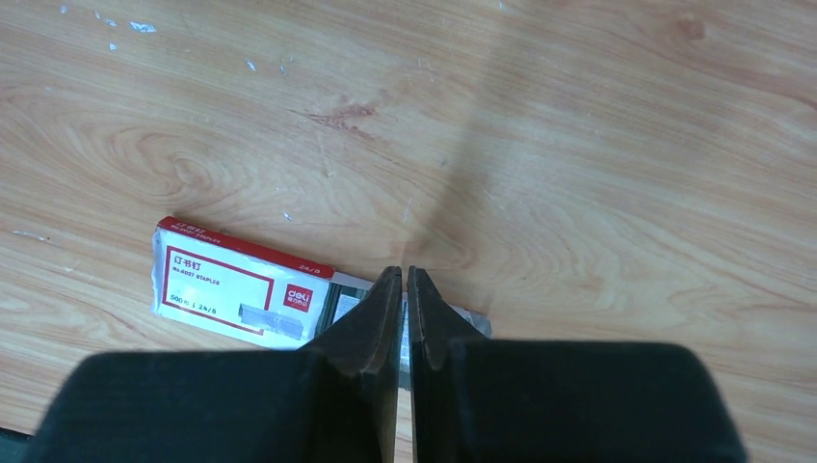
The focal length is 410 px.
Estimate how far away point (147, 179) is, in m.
0.157
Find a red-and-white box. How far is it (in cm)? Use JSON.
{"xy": [236, 280], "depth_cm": 15.7}
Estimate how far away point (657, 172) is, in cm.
14.2
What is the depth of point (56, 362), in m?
0.193
